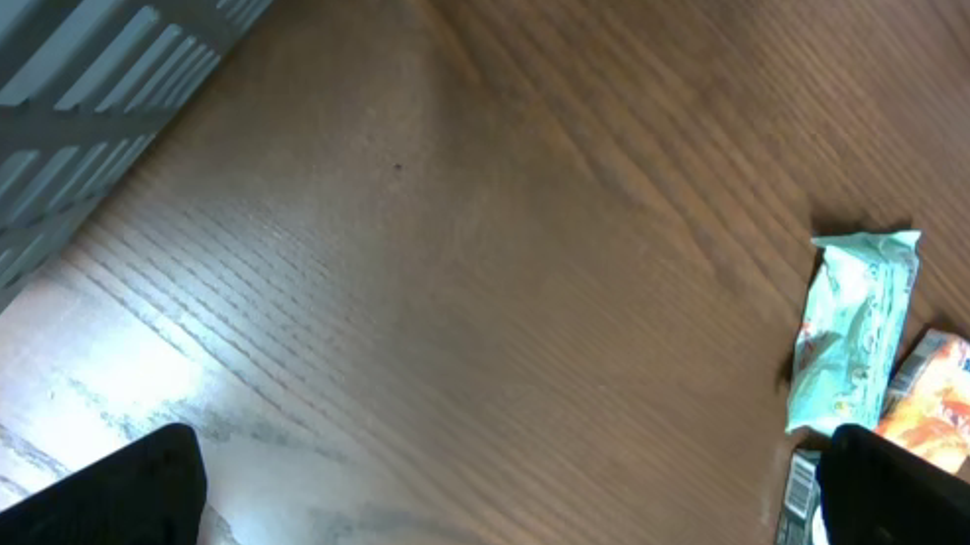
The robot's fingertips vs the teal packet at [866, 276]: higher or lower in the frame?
Lower.
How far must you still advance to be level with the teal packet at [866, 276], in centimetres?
Roughly 21.7 cm.
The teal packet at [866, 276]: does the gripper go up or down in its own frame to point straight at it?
Down.
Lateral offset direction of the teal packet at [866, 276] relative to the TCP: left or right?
Right.
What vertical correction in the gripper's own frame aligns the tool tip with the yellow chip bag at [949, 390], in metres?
Down: 0.159 m.
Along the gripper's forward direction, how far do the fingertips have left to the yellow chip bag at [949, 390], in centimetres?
Roughly 20.9 cm.
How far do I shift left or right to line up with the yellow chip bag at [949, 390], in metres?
Right: 0.247 m.
